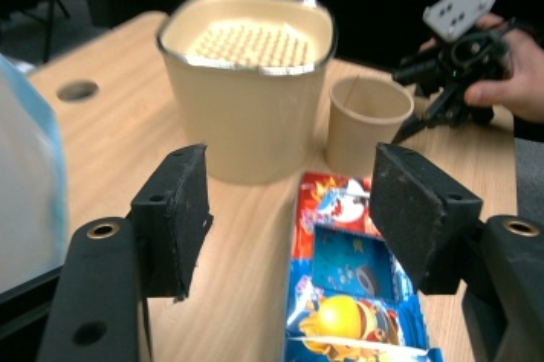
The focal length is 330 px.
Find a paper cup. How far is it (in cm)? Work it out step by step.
Pixel: (367, 122)
Opposite edges: (328, 123), (397, 130)
Size in pixels = √((397 − 328)² + (130 − 123)²) = 69 px
True size ≈ 6.1 cm
Depth = focal length × true size / size in pixels = 330 × 6.1 / 69 = 29.2 cm
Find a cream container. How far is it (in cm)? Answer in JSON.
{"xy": [249, 87], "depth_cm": 24.4}
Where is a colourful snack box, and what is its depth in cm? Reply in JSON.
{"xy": [349, 277], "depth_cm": 26.9}
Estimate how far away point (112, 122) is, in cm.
38.4
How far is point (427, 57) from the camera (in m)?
0.38
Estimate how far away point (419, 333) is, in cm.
20.5
